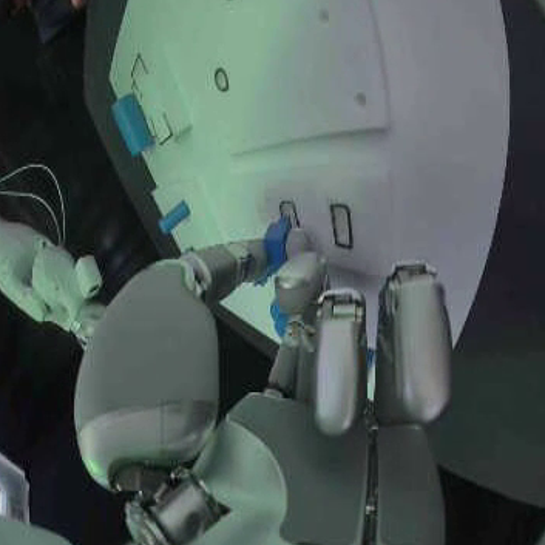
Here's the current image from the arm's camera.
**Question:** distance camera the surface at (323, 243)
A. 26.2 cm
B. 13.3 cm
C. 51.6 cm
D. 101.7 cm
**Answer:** B

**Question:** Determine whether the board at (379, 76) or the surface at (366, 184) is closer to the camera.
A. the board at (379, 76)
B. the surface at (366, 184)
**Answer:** A

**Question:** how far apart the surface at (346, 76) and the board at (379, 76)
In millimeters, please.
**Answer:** 13 mm

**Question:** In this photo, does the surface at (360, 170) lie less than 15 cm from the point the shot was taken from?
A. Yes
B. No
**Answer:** A

